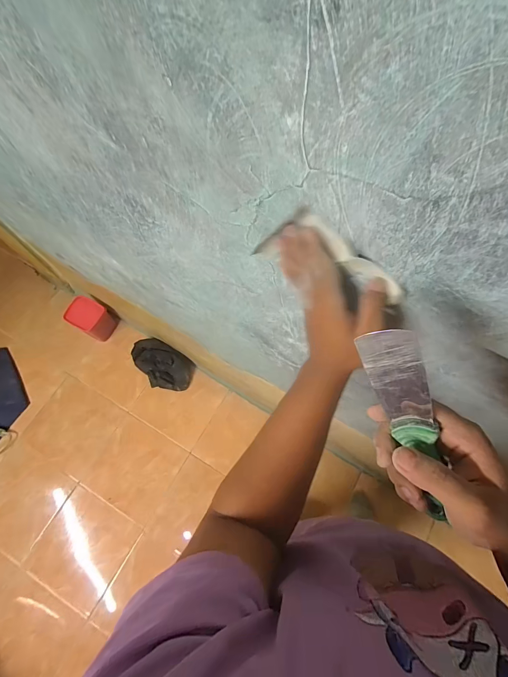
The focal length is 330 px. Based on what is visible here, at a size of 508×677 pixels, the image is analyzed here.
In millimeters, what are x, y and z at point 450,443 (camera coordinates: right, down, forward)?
(144, 77, 240)

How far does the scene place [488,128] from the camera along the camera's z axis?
16.9 cm

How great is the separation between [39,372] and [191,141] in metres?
1.392

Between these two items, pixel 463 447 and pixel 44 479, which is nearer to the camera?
pixel 463 447

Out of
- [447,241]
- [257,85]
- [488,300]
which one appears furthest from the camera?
[488,300]

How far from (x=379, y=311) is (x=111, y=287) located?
2.923ft

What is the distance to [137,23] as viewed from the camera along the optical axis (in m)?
0.223

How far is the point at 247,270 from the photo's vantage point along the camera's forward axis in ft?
1.421

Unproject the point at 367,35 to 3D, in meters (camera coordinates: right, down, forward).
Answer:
(0.056, -0.150, 0.162)

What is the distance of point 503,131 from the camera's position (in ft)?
0.549

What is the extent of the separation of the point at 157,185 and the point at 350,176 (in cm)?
23.6

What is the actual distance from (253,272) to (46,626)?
145.9 cm

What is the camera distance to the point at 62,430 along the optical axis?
127.4 centimetres

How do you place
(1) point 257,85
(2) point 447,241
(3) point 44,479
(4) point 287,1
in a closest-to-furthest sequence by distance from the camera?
(4) point 287,1, (1) point 257,85, (2) point 447,241, (3) point 44,479

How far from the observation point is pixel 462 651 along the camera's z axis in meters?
0.220

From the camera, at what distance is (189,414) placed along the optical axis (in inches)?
52.30

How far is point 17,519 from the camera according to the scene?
1.197 meters

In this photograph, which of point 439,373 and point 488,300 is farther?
point 439,373

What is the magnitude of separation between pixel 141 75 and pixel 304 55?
0.484 ft

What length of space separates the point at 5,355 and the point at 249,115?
1.598 m

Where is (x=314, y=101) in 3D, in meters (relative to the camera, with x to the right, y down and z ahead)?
(0.038, -0.146, 0.202)

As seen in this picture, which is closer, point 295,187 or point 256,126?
point 256,126

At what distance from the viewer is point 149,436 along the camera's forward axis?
1308 mm
